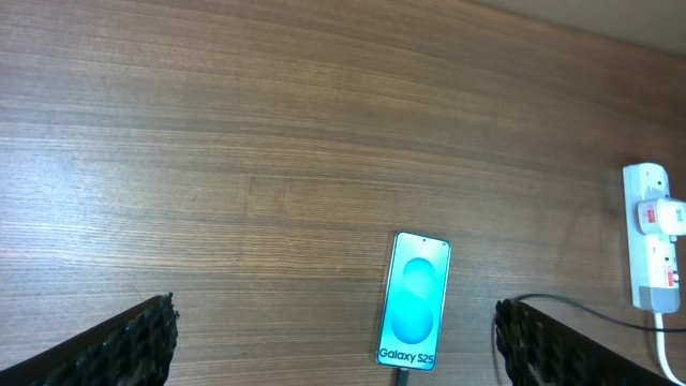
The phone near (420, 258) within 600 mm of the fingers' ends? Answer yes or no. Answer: yes
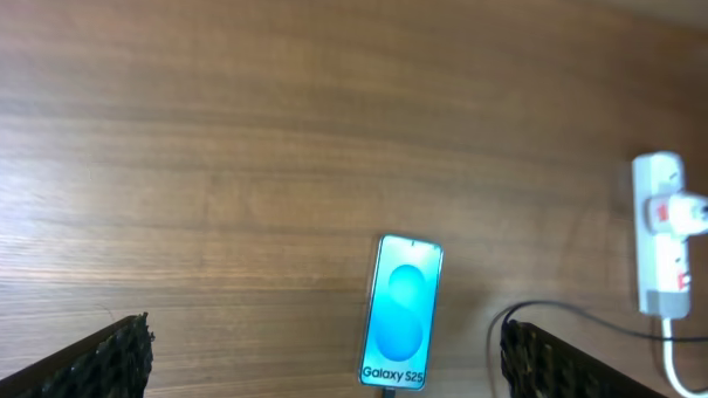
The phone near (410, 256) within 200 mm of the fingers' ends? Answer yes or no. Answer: no
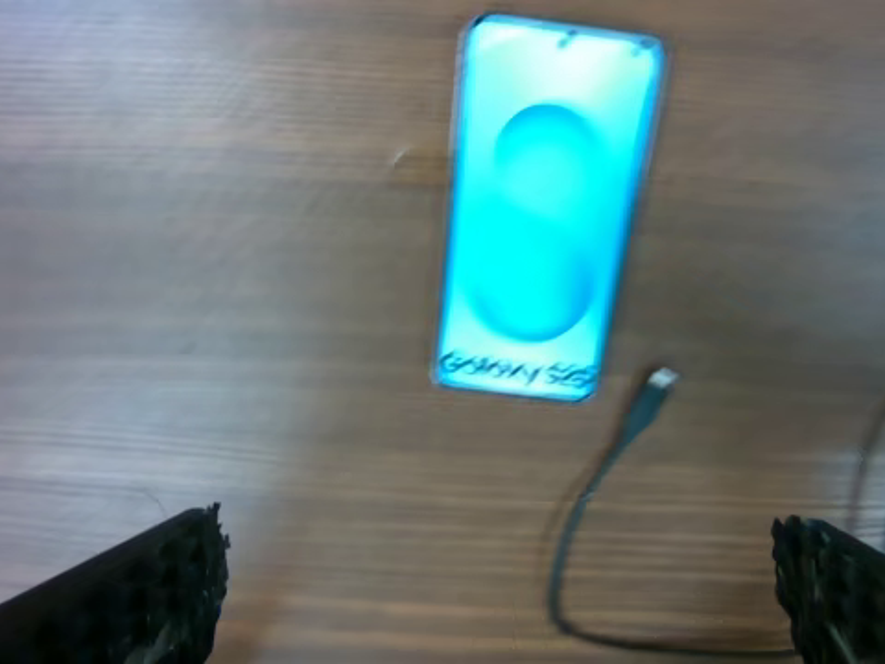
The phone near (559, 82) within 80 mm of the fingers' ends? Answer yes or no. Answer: no
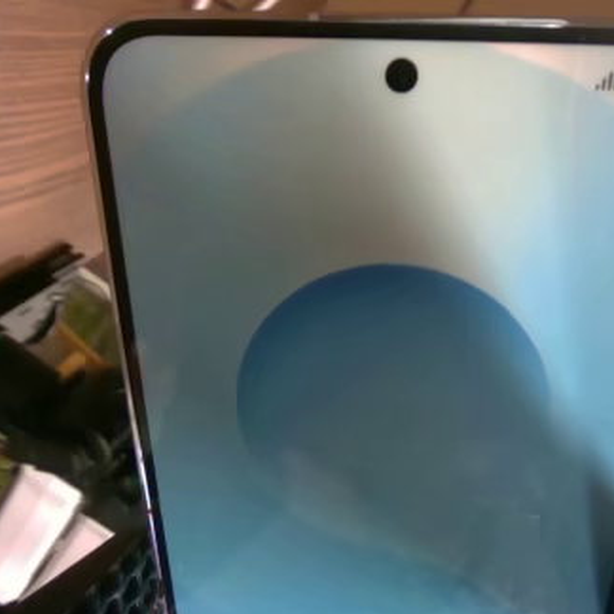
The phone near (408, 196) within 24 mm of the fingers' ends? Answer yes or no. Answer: no
